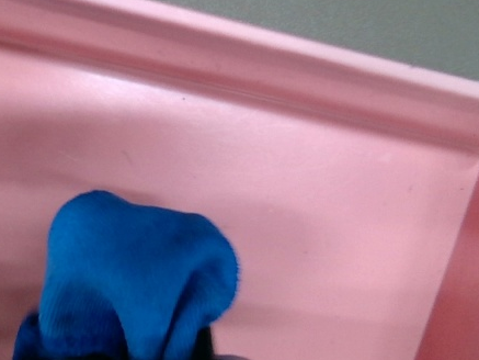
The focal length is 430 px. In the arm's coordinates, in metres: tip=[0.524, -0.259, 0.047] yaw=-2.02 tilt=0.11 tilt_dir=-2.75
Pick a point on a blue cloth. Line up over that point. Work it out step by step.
Blue cloth: pixel (139, 277)
Spot straight below the gripper: (154, 337)
Gap right in the image ≈ -0.004 m
Gap up in the image ≈ 0.034 m
Image right, in the arm's axes = (cos(yaw), sin(yaw)) = (cos(-2.02), sin(-2.02)) = (-0.434, -0.901)
Image up, in the arm's axes = (-sin(yaw), cos(yaw)) = (0.901, -0.434)
Move = gap right × image right + gap up × image up = -0.004 × (-0.434, -0.901) + 0.034 × (0.901, -0.434) = (0.032, -0.011) m
Goal = tip + move = (0.524, -0.259) + (0.032, -0.011) = (0.556, -0.270) m
Length of the move = √(0.032² + (-0.011)²) = 0.034 m
Already lined up (within 0.02 m)? 0.034 ≥ 0.02, so no
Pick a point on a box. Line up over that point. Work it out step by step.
Box: pixel (0, 90)
Spot straight below the gripper: (154, 337)
Gap right in the image ≈ -0.062 m
Gap up in the image ≈ 0.096 m
Image right, in the arm's axes = (cos(yaw), sin(yaw)) = (cos(-2.02), sin(-2.02)) = (-0.434, -0.901)
Image up, in the arm's axes = (-sin(yaw), cos(yaw)) = (0.901, -0.434)
Move = gap right × image right + gap up × image up = -0.062 × (-0.434, -0.901) + 0.096 × (0.901, -0.434) = (0.113, 0.014) m
Goal = tip + move = (0.524, -0.259) + (0.113, 0.014) = (0.637, -0.245) m
Length of the move = √(0.113² + 0.014²) = 0.114 m
Already lined up (within 0.02 m)? 0.114 ≥ 0.02, so no
